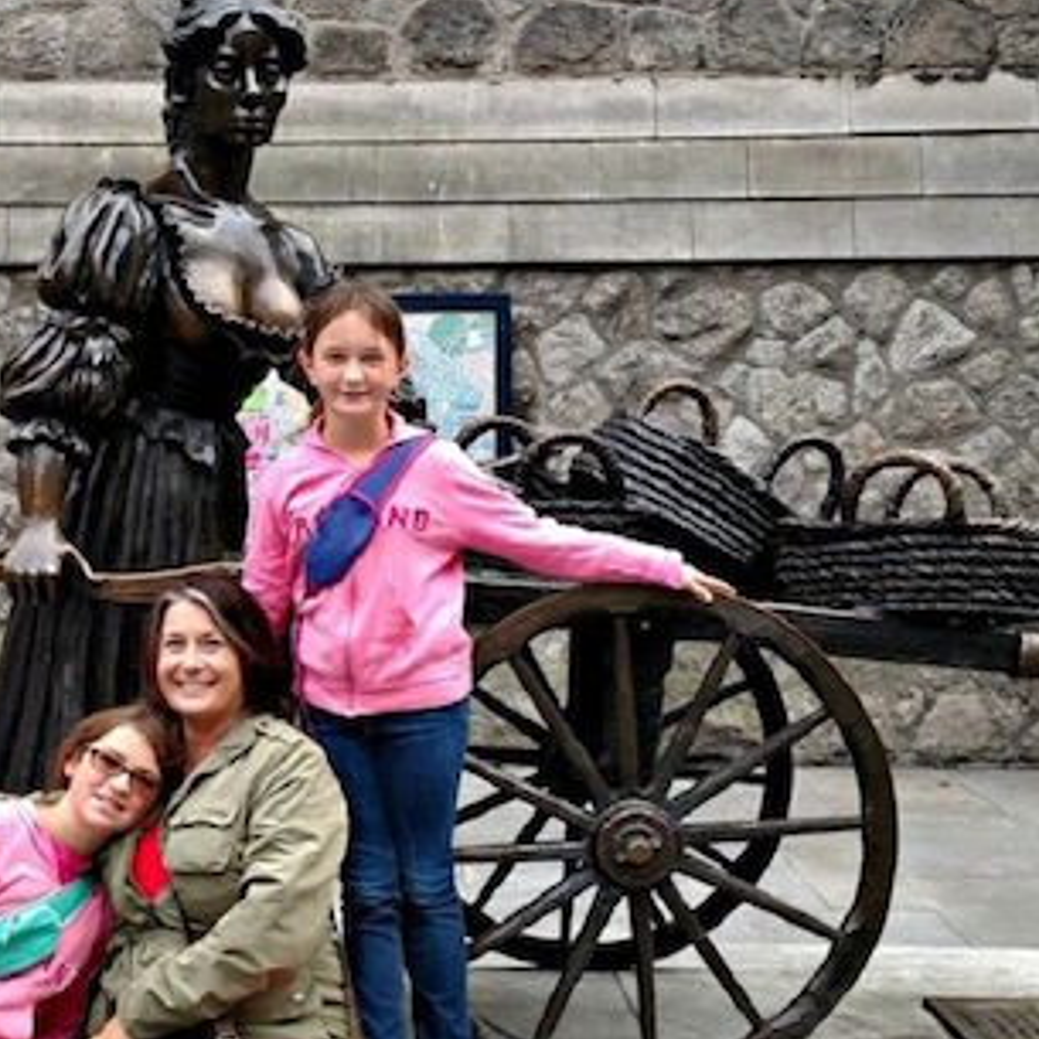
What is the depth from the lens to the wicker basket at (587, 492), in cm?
396.4
